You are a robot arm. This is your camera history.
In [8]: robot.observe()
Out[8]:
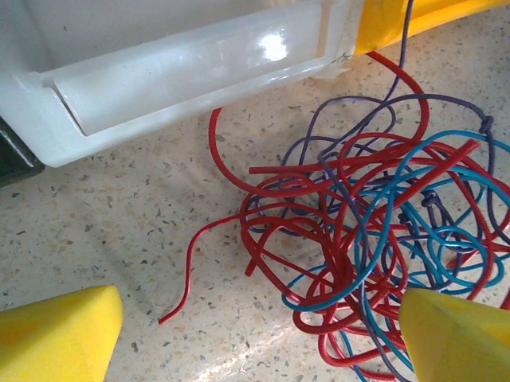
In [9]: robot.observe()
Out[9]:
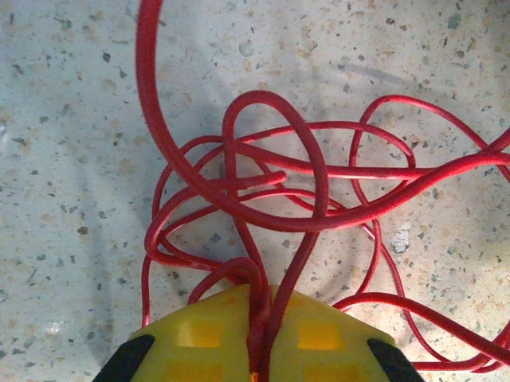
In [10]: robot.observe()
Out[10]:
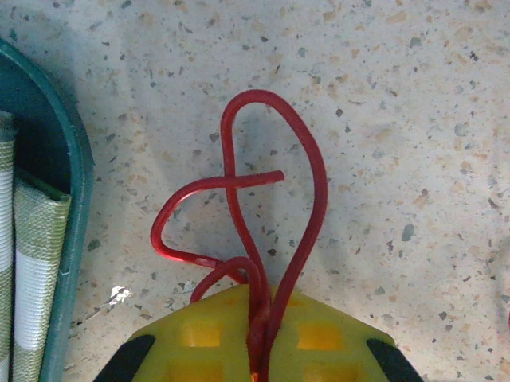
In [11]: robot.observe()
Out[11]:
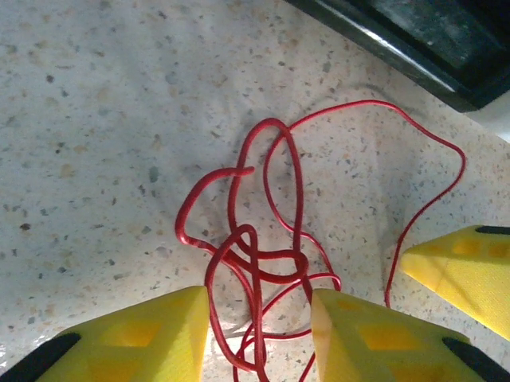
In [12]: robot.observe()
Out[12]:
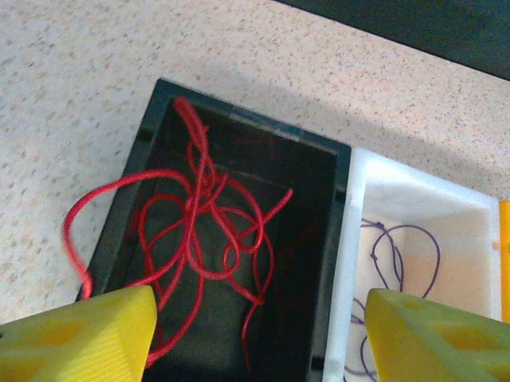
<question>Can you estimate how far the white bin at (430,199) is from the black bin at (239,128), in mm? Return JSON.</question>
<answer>{"result_mm": 143}</answer>
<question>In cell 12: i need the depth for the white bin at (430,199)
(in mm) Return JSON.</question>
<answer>{"result_mm": 215}</answer>
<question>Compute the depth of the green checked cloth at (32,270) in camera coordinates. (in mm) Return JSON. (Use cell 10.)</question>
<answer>{"result_mm": 75}</answer>
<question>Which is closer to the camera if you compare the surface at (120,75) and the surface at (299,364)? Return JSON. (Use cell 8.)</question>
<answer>{"result": "surface at (120,75)"}</answer>
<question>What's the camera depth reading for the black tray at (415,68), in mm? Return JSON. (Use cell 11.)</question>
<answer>{"result_mm": 115}</answer>
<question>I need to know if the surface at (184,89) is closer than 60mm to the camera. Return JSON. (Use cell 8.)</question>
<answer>{"result": false}</answer>
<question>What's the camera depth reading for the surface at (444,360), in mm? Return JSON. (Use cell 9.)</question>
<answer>{"result_mm": 112}</answer>
